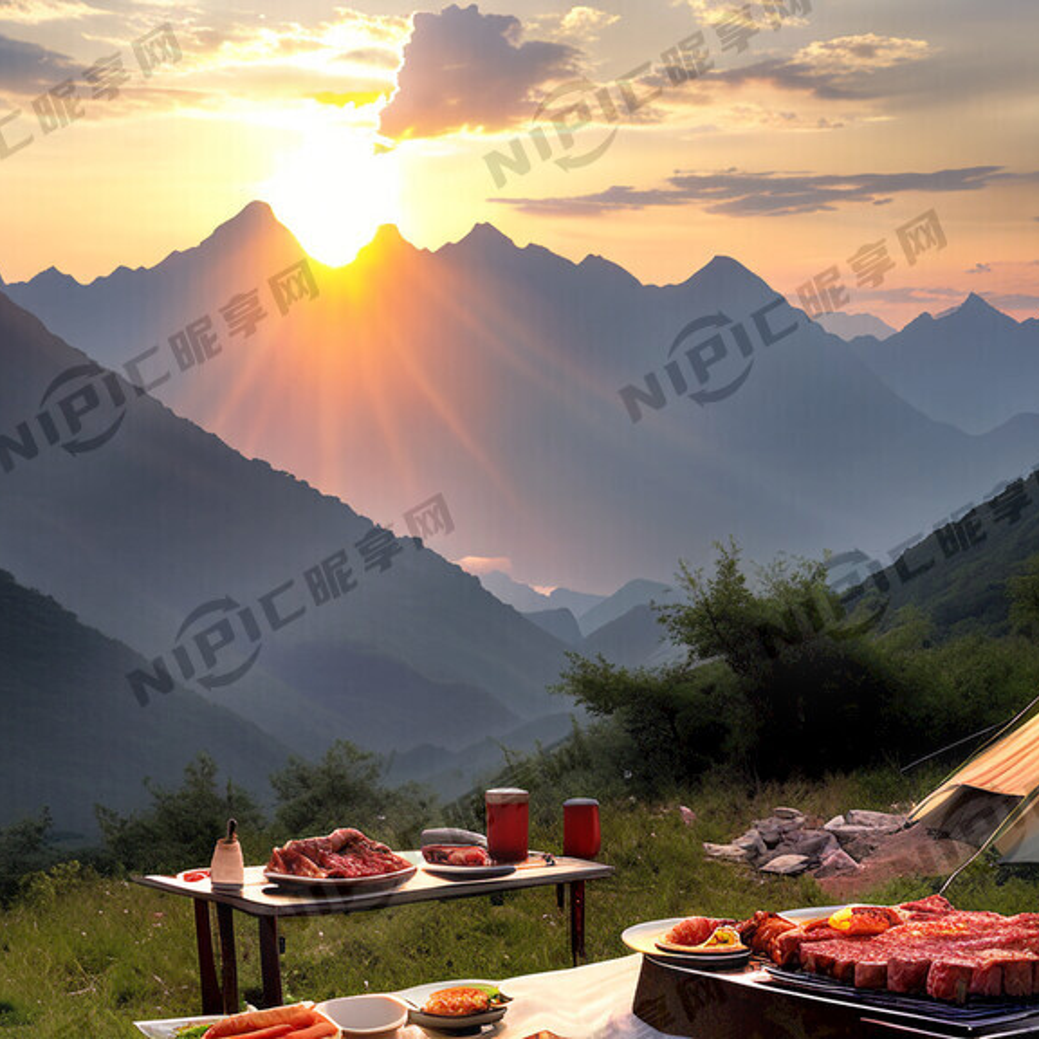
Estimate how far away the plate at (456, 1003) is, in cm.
316.4
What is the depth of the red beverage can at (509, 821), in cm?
463.3
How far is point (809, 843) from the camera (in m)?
9.38
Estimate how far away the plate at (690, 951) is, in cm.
336.7
